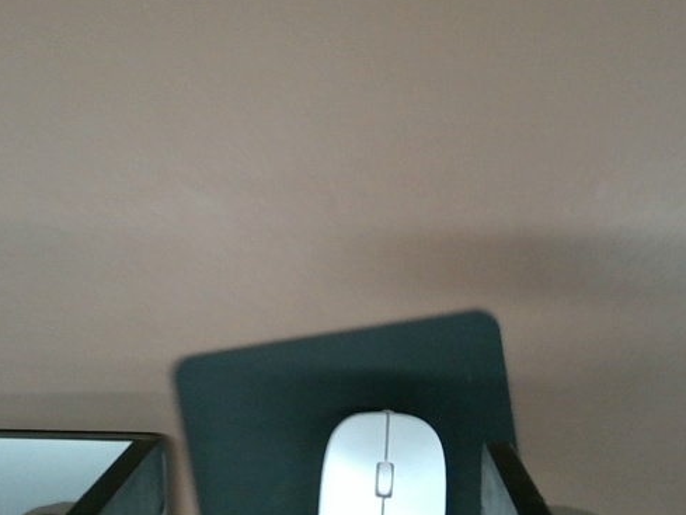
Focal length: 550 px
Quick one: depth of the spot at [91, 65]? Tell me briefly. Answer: Close to 26.0 centimeters.
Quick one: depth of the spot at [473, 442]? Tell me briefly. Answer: Close to 25.6 centimeters.
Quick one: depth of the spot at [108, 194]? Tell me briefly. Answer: Close to 26.1 centimeters.
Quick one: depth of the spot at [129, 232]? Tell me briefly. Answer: Close to 26.1 centimeters.
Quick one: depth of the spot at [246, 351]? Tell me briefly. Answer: Close to 26.0 centimeters.
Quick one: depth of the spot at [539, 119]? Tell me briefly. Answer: Close to 24.8 centimeters.
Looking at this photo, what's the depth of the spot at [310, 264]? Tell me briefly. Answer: Maybe 25.7 centimeters.
